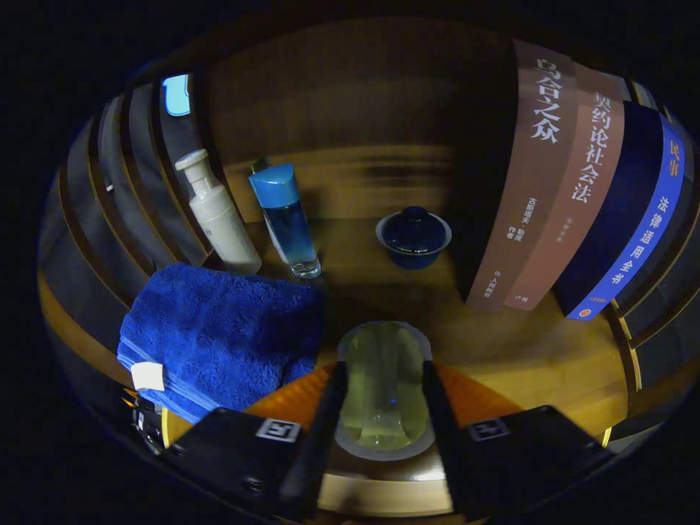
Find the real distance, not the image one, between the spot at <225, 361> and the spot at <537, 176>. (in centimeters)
distance from the spot at <225, 361> to the spot at <537, 176> is roughly 23.7 centimeters
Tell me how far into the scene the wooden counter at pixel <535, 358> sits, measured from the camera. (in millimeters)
Seen from the camera, the wooden counter at pixel <535, 358> lies at a depth of 148 millimeters.
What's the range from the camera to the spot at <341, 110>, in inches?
In this image, the depth of the spot at <341, 110> is roughly 8.8 inches.
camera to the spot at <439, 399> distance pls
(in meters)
In camera coordinates, the spot at <439, 399> has a depth of 0.084 meters.
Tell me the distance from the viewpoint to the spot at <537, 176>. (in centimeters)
Measured from the camera, the spot at <537, 176> is 9.8 centimeters away.
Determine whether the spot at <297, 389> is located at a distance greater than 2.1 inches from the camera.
Yes
